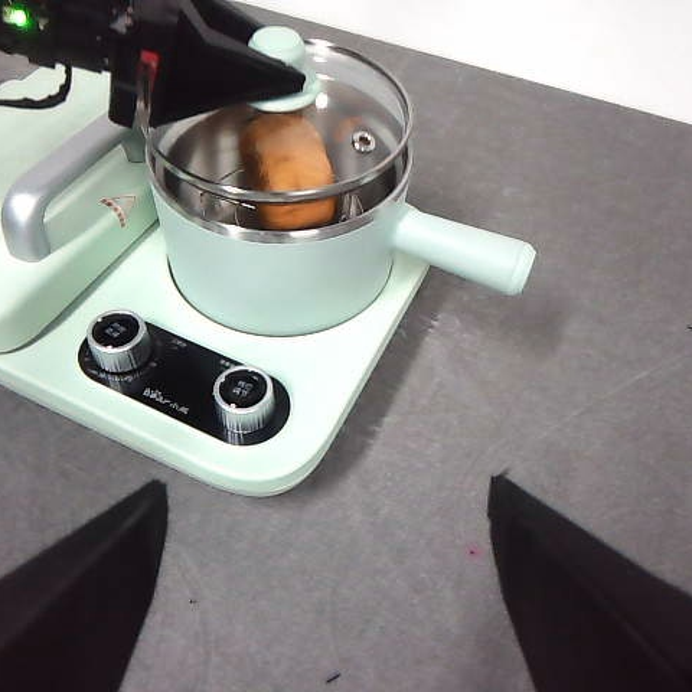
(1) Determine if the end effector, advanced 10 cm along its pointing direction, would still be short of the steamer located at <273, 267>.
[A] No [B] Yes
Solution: B
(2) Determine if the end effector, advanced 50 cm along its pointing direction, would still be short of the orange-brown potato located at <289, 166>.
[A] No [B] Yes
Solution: A
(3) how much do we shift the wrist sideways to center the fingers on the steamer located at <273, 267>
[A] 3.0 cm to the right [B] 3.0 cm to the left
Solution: B
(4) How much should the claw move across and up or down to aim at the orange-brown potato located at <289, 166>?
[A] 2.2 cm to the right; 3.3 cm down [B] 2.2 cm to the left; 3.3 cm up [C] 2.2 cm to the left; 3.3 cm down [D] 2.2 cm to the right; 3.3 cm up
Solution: B
